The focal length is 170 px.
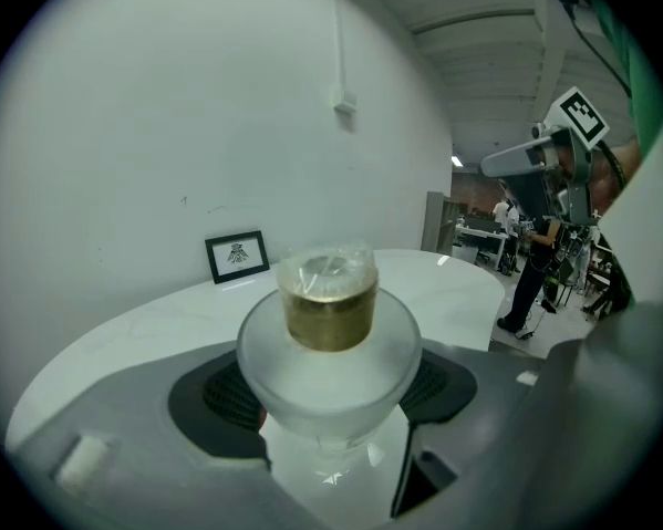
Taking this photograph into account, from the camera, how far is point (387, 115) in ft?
2.187

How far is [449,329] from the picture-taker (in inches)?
9.64

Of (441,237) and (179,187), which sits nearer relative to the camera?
(179,187)

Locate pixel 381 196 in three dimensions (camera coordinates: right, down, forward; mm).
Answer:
(256, -350, 794)

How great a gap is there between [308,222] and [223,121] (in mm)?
393

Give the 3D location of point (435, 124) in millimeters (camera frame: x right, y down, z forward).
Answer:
(979, -1297, 1111)

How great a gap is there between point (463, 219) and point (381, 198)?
16.237 feet

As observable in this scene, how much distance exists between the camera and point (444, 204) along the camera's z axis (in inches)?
50.56

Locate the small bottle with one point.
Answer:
[329, 346]

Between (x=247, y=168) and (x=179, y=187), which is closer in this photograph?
(x=179, y=187)

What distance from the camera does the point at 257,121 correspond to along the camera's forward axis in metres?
0.343

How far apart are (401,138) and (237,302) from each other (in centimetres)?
112.3

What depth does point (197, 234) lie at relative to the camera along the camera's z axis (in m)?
0.345

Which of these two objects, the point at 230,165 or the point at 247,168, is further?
the point at 247,168

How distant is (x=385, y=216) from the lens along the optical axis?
871 millimetres

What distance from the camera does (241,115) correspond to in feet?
1.023

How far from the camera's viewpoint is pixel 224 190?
35.8 cm

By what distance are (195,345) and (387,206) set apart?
953 millimetres
